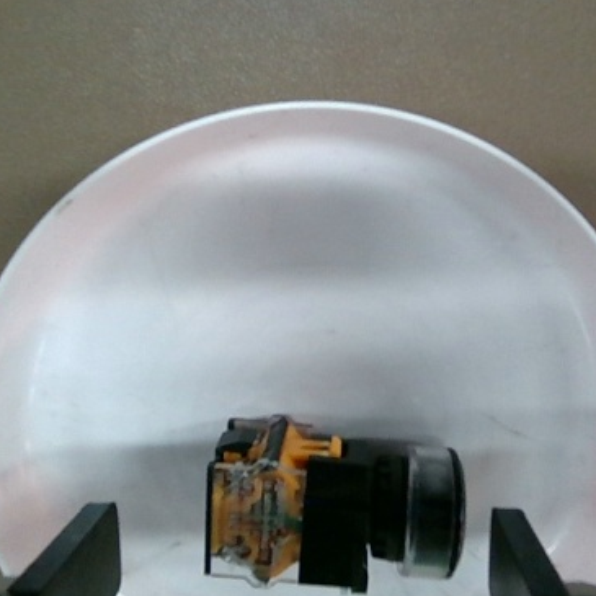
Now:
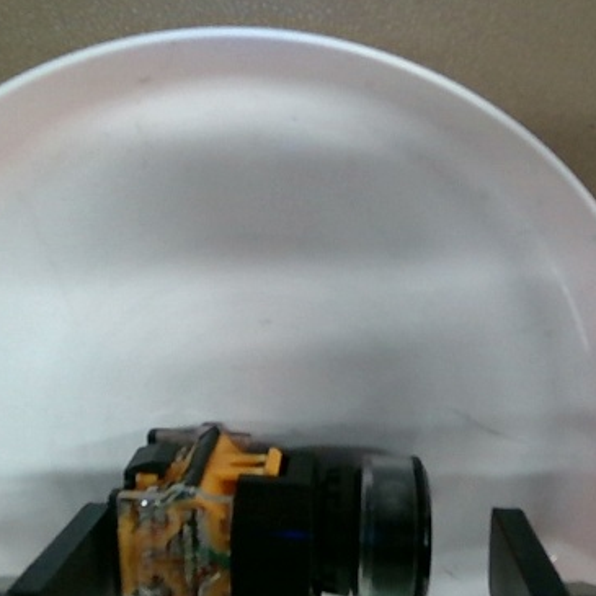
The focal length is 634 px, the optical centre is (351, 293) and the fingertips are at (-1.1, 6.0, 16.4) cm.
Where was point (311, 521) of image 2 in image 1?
[368, 495]
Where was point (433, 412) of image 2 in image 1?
[465, 411]
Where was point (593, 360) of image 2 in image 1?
out of view
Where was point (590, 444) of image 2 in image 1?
[595, 442]
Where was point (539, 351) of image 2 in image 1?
[554, 364]
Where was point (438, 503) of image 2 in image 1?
[470, 486]
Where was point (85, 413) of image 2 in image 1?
[176, 402]
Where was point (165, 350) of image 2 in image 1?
[247, 352]
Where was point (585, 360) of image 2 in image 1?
[592, 372]
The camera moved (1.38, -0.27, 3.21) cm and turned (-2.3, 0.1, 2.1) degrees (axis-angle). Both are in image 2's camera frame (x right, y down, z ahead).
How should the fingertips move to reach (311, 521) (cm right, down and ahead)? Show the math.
Match in image 1: (368, 495)
Lens distortion: small
Corrected for the turn = (368, 495) rotated by (2.3, -0.1, -2.1) degrees = (374, 467)
Shift in x = 374 - 311 = 63 px
Pixels from centre = 374 - 351 = 23 px
Depth = (focal length · move right - pixels from centre · move ahead) / shift = (634 · 1.38 - 23 · 3.21) / 63 = (874.92 - 73.83) / 63 = 801.09 / 63 = 12.7 cm
Right of the camera = (x - centre x) · depth / focal length = (311 - 351) · 12.7 / 634 = -0.8 cm
Down from the camera = (y - centre y) · depth / focal length = (521 - 293) · 12.7 / 634 = 4.6 cm
Offset = (right, down, depth) - fingertips = (-0.8, 4.6, 12.7) - (-1.1, 6.0, 16.4) = (0.3, -1.4, -3.7) cm
Would the fingertips close on that exact spot? maybe
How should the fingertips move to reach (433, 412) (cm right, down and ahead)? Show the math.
Match in image 1: (465, 411)
Lens distortion: small
Corrected for the turn = (465, 411) rotated by (2.3, -0.1, -2.1) degrees = (467, 381)
Shift in x = 467 - 433 = 34 px
Pixels from centre = 467 - 351 = 116 px
Depth = (focal length · move right - pixels from centre · move ahead) / shift = (634 · 1.38 - 116 · 3.21) / 34 = (874.92 - 372.36) / 34 = 502.56 / 34 = 14.8 cm
Right of the camera = (x - centre x) · depth / focal length = (433 - 351) · 14.8 / 634 = 1.9 cm
Down from the camera = (y - centre y) · depth / focal length = (412 - 293) · 14.8 / 634 = 2.8 cm
Offset = (right, down, depth) - fingertips = (1.9, 2.8, 14.8) - (-1.1, 6.0, 16.4) = (3.0, -3.2, -1.6) cm
Would the fingertips close on that exact spot? no
